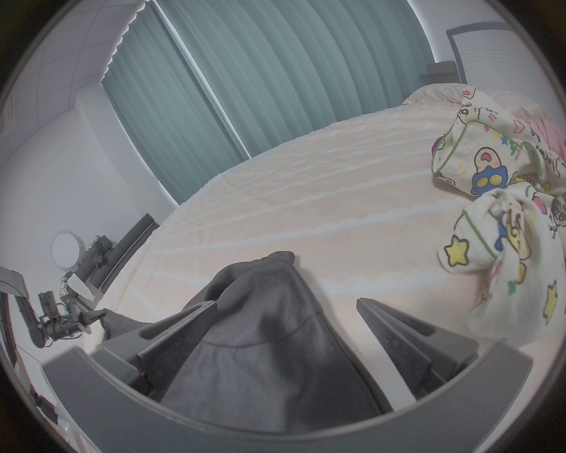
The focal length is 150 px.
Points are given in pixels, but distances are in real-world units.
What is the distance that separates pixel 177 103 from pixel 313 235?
190.3 cm

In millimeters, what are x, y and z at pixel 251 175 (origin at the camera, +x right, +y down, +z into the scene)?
(-124, -200, 582)

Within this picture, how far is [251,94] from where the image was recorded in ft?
3.282

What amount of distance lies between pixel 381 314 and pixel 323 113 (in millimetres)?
1346

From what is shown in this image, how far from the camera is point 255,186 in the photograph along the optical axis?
44.0 centimetres

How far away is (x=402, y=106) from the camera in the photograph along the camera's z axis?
0.543m

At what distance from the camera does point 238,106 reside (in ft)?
3.547

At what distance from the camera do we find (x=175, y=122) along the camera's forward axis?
4.073ft

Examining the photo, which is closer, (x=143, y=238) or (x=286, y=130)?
(x=286, y=130)

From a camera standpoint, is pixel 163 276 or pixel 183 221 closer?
pixel 163 276

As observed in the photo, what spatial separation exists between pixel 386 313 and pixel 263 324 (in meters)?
0.084

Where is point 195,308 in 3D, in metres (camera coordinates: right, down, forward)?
(-0.050, 0.047, 0.073)

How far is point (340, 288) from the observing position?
0.389ft

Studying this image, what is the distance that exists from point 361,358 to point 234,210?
364 millimetres

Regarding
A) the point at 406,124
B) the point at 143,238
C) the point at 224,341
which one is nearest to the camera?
the point at 224,341

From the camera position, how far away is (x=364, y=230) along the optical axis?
0.151m

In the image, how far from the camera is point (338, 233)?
16.6 cm

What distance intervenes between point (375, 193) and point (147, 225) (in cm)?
249.3

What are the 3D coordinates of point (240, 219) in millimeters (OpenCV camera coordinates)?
(-88, -14, 312)

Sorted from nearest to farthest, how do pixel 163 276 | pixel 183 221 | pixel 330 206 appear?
pixel 330 206
pixel 163 276
pixel 183 221

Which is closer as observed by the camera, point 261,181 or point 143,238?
point 261,181

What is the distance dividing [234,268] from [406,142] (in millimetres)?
407

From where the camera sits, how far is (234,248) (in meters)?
0.238
